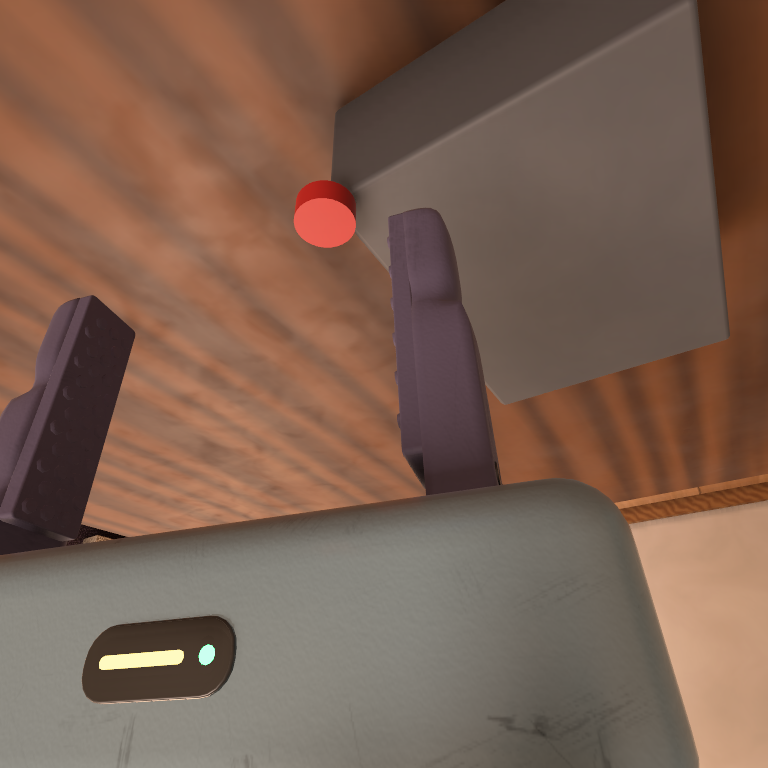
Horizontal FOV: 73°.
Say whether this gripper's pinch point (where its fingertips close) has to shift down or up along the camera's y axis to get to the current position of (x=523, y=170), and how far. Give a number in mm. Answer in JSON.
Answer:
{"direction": "up", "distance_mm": 23}

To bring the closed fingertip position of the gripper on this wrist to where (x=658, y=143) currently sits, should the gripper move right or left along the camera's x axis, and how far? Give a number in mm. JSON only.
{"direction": "right", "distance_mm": 65}

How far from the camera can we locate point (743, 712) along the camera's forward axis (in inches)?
87.70

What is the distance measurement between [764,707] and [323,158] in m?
2.973

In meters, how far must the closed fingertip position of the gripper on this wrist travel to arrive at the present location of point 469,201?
0.037

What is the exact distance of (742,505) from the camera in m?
2.567

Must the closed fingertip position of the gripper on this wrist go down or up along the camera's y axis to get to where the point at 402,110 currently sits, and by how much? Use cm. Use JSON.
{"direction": "up", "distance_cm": 4.3}

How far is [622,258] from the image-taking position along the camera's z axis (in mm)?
158

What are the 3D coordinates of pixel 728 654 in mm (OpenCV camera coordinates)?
(1550, 1217, 2340)

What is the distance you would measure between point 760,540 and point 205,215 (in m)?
3.038

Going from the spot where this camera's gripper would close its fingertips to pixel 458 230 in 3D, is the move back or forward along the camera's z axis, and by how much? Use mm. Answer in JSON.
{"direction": "forward", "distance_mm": 33}

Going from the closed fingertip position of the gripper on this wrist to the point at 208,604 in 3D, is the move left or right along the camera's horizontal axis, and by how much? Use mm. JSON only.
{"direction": "left", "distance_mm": 22}

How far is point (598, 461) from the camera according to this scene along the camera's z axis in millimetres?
394

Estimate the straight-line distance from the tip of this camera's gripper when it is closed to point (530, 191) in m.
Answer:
0.047

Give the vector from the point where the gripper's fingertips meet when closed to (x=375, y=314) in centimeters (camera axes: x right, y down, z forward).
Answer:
(-0.6, -0.2, 13.2)

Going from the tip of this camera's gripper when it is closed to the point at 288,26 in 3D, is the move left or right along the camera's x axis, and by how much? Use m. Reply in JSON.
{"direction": "left", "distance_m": 0.029}

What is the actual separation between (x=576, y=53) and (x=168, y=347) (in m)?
0.222

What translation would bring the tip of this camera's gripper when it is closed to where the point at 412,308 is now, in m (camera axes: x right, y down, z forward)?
(0.003, 0.017, -0.022)

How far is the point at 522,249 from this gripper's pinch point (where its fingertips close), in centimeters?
5.6

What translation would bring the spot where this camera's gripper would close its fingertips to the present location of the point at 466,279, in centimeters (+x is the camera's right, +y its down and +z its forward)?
(2.4, -0.2, 5.0)
